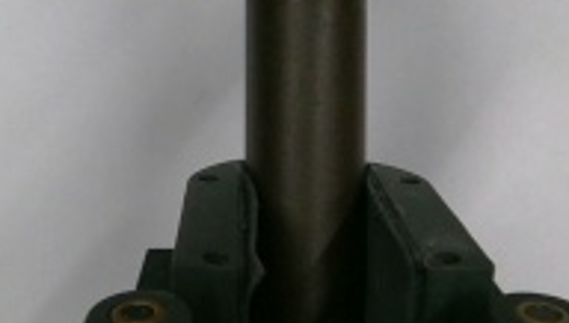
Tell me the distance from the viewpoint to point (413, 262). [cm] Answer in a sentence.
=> From the lens, point (413, 262) is about 7.4 centimetres away.
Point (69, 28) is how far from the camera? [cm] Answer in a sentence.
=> Along the camera's viewing axis, point (69, 28) is 17.1 centimetres out.
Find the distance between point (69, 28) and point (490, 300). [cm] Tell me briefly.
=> Straight-line distance, point (69, 28) to point (490, 300): 13.6 centimetres.
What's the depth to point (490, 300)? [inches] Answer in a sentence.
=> Looking through the camera, point (490, 300) is about 2.9 inches away.
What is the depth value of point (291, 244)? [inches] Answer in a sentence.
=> Point (291, 244) has a depth from the camera of 3.4 inches.
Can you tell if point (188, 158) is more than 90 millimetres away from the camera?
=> Yes.
